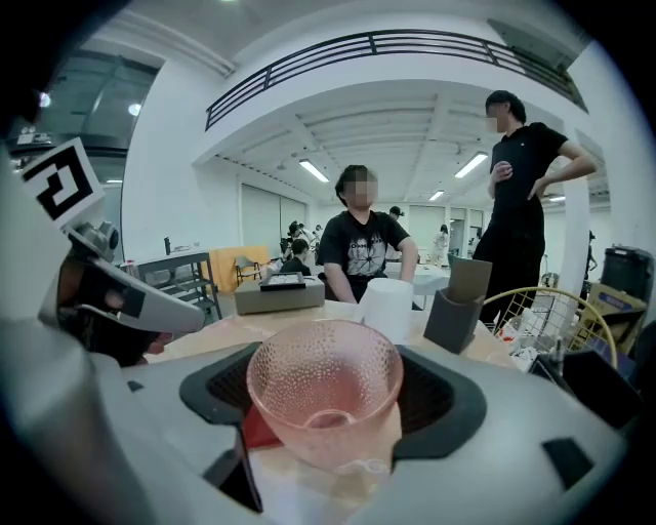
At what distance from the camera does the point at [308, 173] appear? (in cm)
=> 351.1 centimeters
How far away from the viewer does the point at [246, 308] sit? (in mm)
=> 357 millimeters
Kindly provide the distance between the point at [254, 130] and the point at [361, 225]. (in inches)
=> 79.2 inches
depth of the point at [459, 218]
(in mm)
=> 4220 millimeters
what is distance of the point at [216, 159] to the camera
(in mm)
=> 2230 millimeters
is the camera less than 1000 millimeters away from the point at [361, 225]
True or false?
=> true
